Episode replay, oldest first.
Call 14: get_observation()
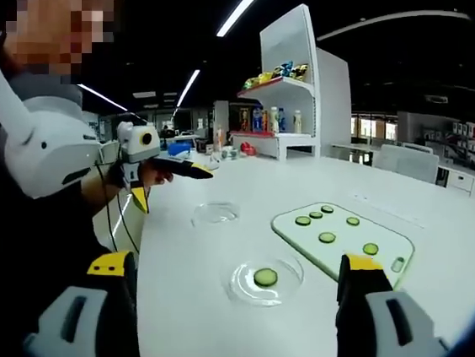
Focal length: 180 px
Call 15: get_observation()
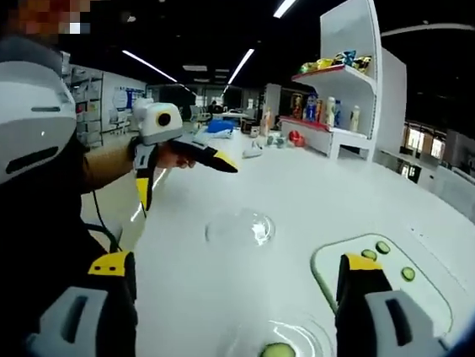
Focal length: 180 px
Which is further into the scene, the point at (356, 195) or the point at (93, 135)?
The point at (93, 135)

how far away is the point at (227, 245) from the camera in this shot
25.5 centimetres

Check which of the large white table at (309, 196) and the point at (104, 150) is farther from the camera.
The large white table at (309, 196)

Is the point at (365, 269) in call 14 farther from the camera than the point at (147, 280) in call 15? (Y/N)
N

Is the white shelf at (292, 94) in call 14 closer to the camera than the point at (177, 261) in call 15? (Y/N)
N

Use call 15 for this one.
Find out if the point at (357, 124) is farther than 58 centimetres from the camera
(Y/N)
Y

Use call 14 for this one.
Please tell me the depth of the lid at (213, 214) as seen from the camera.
42.1 centimetres

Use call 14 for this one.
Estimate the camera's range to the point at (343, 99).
284.2 centimetres

